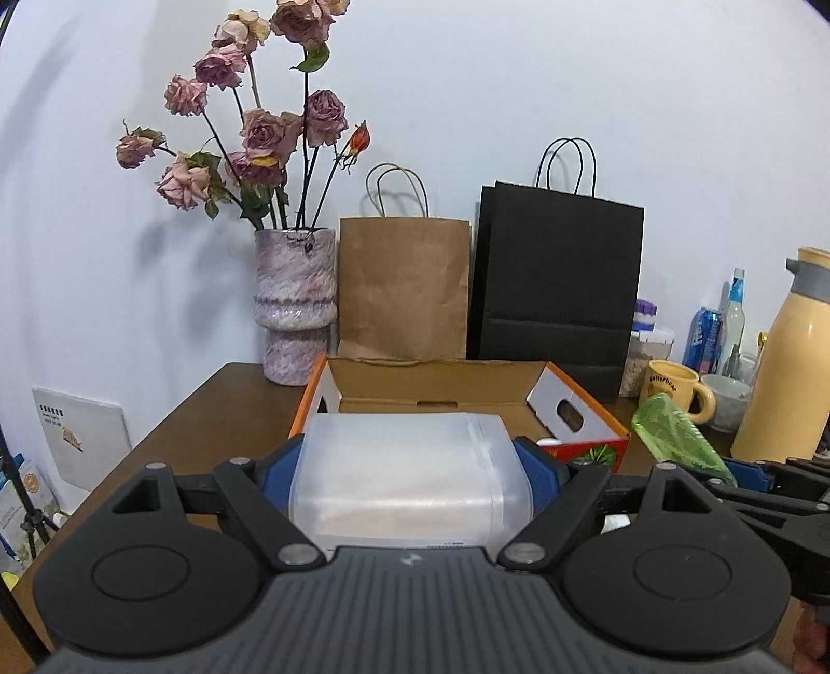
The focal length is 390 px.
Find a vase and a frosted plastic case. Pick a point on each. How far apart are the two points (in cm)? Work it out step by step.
Vase: pixel (295, 298), depth ≈ 53.2 cm
Frosted plastic case: pixel (376, 480), depth ≈ 10.4 cm
Gap across the image ≈ 19.0 cm
Depth gap = 53.2 - 10.4 = 42.8 cm
Total distance = √(gap across the image² + depth gap²) = √(19.0² + 42.8²) = 46.8 cm
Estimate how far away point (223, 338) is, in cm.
68.4
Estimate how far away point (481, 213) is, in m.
0.575
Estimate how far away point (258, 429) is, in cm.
45.4
